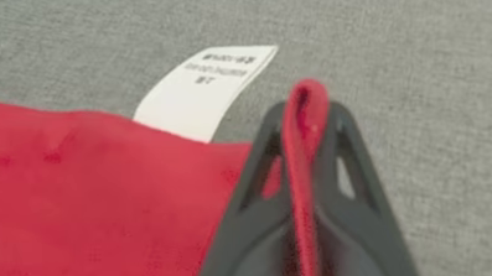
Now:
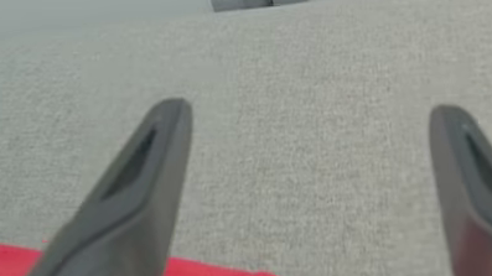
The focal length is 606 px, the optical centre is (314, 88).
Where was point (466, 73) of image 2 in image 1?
out of view
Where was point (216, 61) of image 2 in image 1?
[250, 14]
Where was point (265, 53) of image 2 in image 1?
[325, 22]
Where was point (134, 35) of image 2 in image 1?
out of view
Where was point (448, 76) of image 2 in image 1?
out of view
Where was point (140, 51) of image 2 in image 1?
out of view
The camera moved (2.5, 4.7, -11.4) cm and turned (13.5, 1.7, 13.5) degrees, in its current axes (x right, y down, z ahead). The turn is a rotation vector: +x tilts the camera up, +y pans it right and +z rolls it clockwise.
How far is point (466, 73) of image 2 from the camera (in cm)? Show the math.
Same point in image 1: out of view, so can't triangulate
Estimated depth ≈ 28.6 cm
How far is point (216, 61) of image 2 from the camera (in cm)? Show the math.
Same point in image 1: (250, 14)
Lens distortion: small
With the camera's turn undone = (250, 14) rotated by (-13.5, -1.7, -13.5) degrees = (233, 175)
Parallax in y = 175 - 61 = 114 px
Pixels from centre = 175 - 88 = 87 px
Depth = (focal length · move down - pixels from centre · move ahead) / parallax = (606 · 4.7 - 87 · (-11.4)) / 114 = (2848.2 - (-991.8)) / 114 = 3840 / 114 = 33.7 cm
